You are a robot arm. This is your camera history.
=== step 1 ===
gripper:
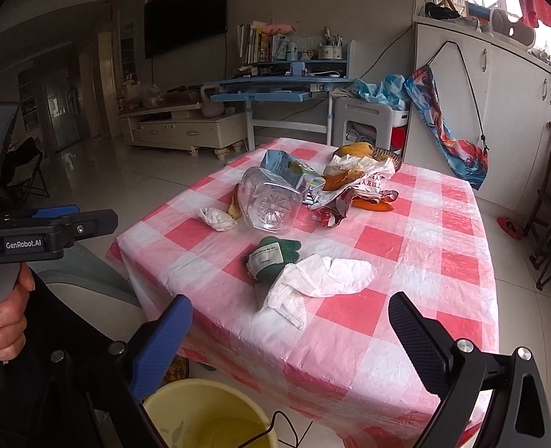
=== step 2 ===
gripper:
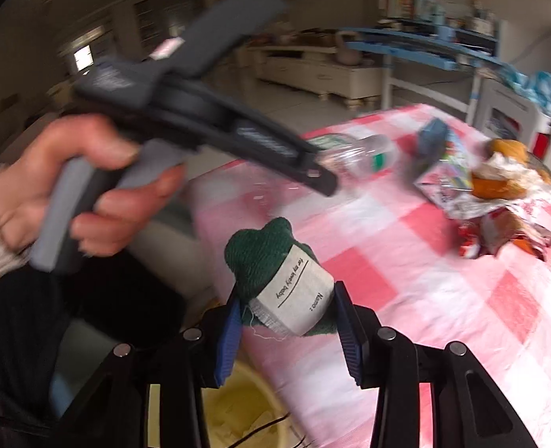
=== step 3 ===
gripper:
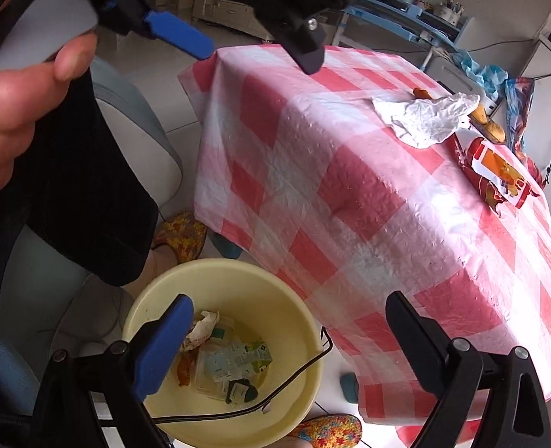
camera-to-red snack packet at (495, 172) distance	16.2 cm
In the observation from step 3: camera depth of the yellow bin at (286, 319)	30.0 cm
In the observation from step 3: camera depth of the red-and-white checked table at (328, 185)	18.0 cm
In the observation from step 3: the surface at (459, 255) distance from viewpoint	12.1 cm
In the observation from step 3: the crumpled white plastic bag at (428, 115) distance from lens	20.3 cm
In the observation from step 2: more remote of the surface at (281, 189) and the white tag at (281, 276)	The surface at (281, 189)
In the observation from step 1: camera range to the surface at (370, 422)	16.9 cm
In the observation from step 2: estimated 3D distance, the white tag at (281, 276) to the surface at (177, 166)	8.7 cm
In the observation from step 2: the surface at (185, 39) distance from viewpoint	8.1 cm
